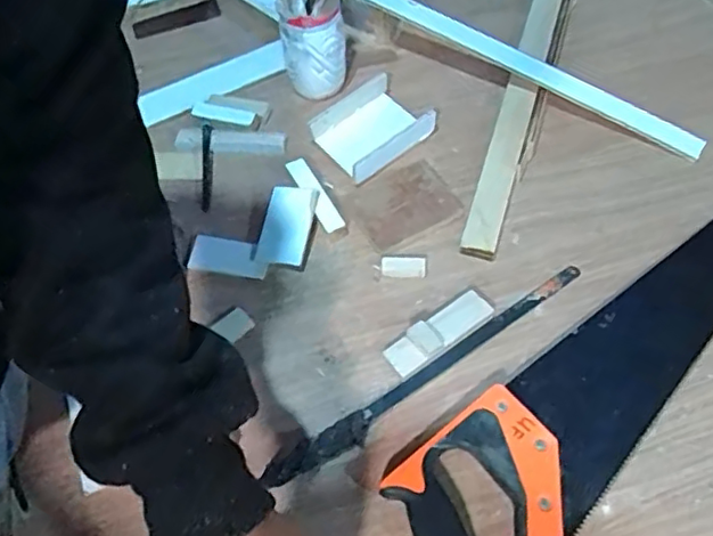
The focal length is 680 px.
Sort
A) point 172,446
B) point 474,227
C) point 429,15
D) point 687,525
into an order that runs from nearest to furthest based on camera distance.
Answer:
1. point 172,446
2. point 687,525
3. point 474,227
4. point 429,15

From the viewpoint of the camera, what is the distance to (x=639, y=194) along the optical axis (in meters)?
0.635

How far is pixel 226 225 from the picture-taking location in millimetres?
639

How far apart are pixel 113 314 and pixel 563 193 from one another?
44.9 centimetres

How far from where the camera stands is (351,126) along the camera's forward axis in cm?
68.6

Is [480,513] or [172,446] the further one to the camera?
[480,513]

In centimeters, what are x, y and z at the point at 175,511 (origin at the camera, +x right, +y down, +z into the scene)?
(-9.1, 12.3, 34.2)

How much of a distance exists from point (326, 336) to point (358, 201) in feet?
0.470

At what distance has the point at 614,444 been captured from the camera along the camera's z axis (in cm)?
51.1

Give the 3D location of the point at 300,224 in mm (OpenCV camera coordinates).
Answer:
(-50, -39, 612)

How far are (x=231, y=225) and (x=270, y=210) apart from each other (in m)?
0.046

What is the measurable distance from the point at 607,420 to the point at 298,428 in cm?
24.0

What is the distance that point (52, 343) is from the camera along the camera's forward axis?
1.101ft

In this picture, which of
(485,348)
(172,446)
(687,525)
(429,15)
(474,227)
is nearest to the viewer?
(172,446)

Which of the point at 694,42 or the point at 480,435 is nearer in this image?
the point at 480,435

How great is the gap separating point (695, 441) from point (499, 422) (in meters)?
0.152

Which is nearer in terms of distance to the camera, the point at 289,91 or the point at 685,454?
the point at 685,454

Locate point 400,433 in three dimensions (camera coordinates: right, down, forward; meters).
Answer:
(0.034, 0.129, 0.524)

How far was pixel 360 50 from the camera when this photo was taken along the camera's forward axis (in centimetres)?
75.4

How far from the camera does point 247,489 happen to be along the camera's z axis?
0.366 meters

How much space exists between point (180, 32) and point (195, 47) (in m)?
0.023

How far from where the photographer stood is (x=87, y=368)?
0.340 m

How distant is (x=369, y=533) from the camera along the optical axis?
0.481 meters
